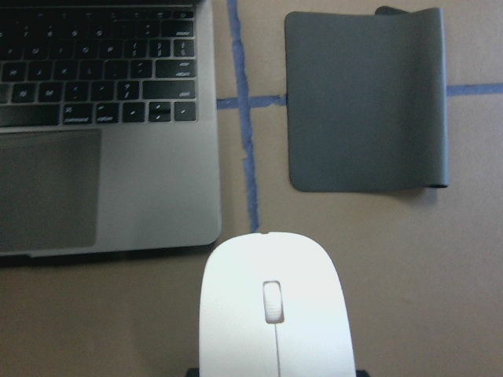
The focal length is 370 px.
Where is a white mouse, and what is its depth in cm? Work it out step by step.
Pixel: (302, 322)
Edges: (200, 304), (344, 304)
Size in pixels = 344 - 200 = 144 px
True size: about 5.8 cm
Distance from the camera = focal length * true size / size in pixels = 370 * 5.8 / 144 = 14.9 cm
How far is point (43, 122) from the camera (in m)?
0.27
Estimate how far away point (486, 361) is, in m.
0.26
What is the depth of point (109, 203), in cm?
26.4
